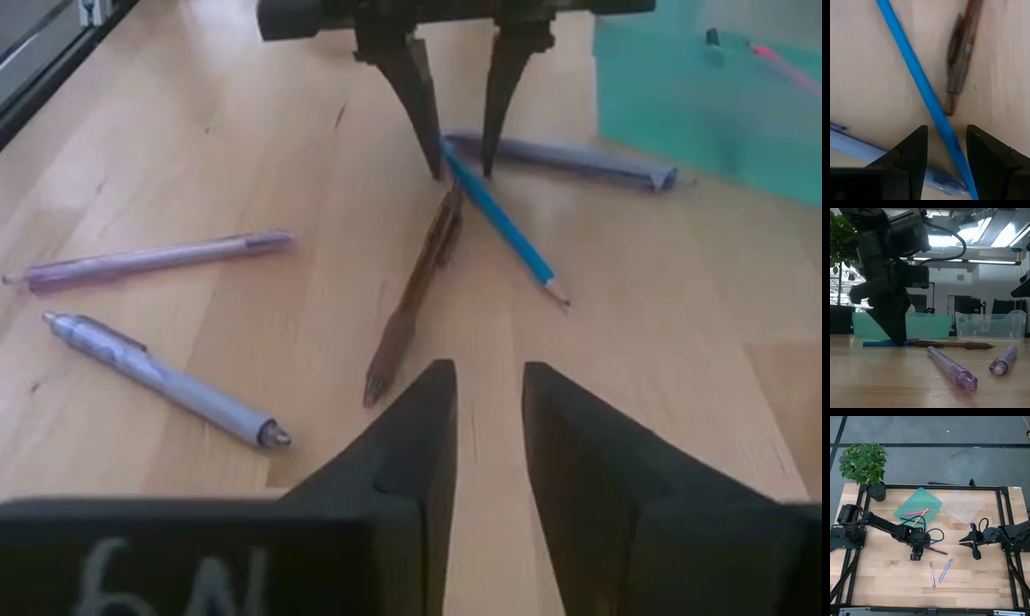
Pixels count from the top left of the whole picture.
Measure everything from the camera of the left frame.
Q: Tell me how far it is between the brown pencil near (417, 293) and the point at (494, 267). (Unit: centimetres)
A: 4.0 cm
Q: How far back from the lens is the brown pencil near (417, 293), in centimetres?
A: 25.5 cm
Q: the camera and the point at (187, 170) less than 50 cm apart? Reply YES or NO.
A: YES
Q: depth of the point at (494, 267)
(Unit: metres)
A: 0.266 m
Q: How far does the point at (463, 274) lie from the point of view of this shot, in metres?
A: 0.264 m
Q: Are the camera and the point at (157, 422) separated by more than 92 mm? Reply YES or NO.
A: YES
